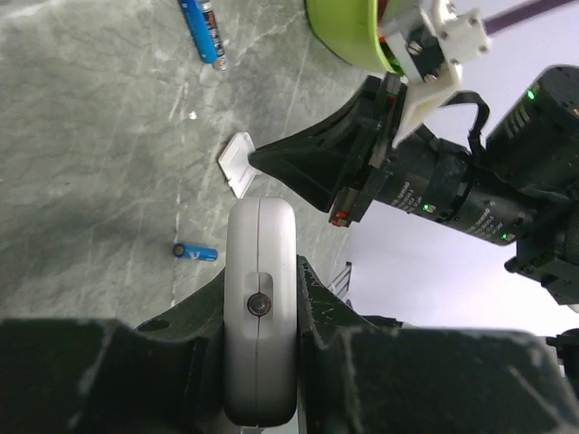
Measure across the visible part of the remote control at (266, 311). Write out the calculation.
Real size ≈ 1.6 cm
Opposite edges: (223, 311), (296, 311)
Size in pixels = 296 - 223 = 73 px
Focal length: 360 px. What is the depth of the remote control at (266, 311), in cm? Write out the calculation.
Depth = focal length · real size / size in pixels = 360 · 1.6 / 73 = 7.9 cm
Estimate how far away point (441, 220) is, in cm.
25.4
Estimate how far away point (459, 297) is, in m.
0.793
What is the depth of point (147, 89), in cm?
19.6
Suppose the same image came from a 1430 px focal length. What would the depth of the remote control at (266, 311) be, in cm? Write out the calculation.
Depth = focal length · real size / size in pixels = 1430 · 1.6 / 73 = 31.3 cm
